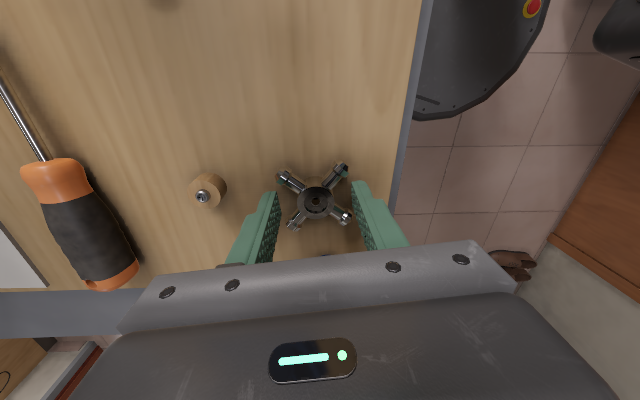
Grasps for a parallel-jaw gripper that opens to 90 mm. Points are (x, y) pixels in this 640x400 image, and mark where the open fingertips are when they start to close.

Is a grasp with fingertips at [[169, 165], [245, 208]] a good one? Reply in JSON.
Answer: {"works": true}

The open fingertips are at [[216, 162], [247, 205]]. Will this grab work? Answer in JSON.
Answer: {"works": false, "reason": "slips"}

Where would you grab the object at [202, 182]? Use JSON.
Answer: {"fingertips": [[181, 167], [235, 207]]}

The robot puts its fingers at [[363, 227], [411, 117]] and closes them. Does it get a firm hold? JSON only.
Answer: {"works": false, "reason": "misses"}

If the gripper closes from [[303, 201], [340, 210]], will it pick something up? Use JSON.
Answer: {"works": false, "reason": "too_narrow"}

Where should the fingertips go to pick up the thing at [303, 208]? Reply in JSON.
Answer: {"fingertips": [[270, 194], [354, 191]]}

